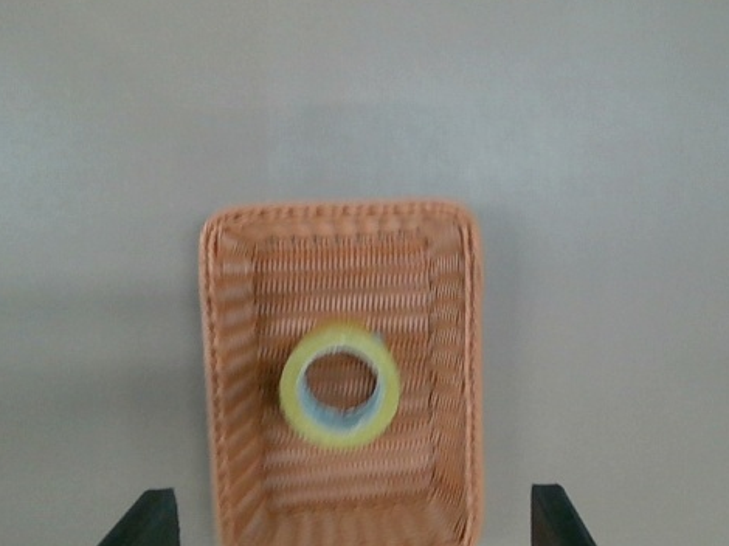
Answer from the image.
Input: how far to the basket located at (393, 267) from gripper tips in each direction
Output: 1.3 centimetres right, 2.3 centimetres up, 41.3 centimetres forward
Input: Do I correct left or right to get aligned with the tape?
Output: left
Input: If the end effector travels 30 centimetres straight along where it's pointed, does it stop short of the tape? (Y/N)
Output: Y
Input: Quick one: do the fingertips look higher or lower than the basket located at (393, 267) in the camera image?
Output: lower
